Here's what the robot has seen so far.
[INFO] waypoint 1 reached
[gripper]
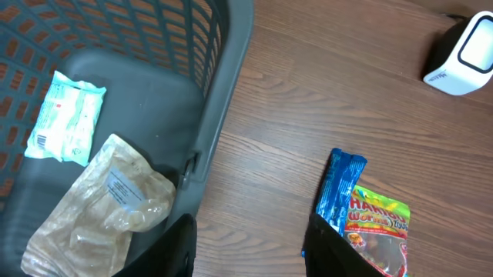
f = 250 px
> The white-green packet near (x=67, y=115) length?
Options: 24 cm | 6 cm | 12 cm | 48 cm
12 cm
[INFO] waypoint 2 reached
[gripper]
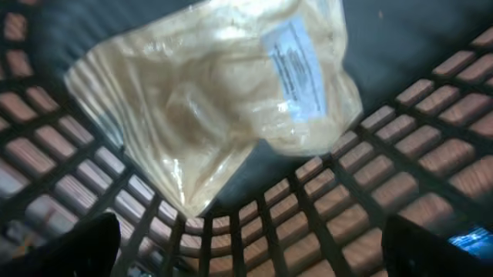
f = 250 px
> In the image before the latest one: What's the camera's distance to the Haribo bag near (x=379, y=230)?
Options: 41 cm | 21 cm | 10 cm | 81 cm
41 cm
